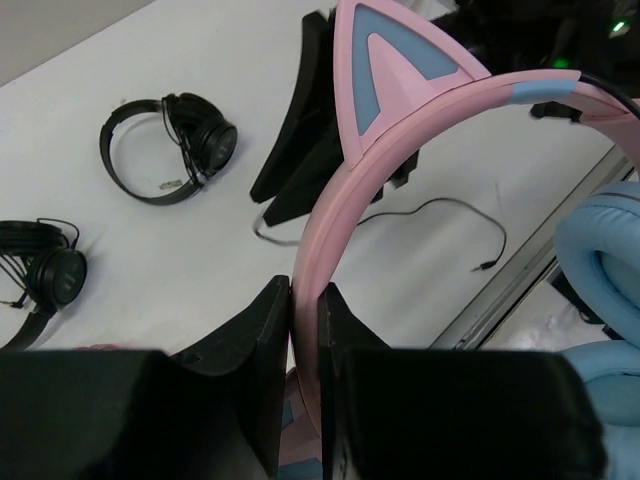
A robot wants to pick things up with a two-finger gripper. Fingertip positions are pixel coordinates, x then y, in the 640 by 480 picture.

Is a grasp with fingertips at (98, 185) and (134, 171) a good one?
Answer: Yes

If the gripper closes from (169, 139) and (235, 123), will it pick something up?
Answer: Yes

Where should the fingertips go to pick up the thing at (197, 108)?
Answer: [[168, 139], [227, 111]]

